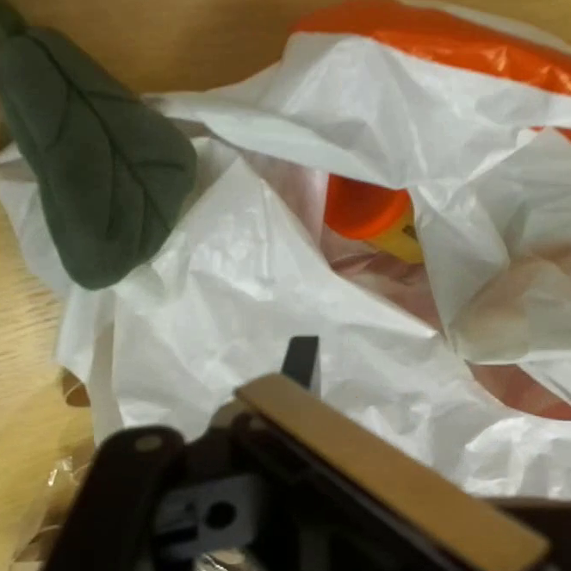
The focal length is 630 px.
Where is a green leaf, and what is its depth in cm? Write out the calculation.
Location: (107, 152)
Endpoints: (59, 33), (149, 258)
Size in the image = √((149 - 59)² + (258 - 33)²) = 242 px
True size ≈ 7.5 cm
Depth = focal length × true size / size in the image = 630 × 7.5 / 242 = 19.5 cm
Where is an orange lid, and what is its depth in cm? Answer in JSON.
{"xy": [363, 209], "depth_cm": 29.2}
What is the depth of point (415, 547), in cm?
7.7
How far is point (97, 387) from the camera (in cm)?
26.9
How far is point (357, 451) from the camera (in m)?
0.10
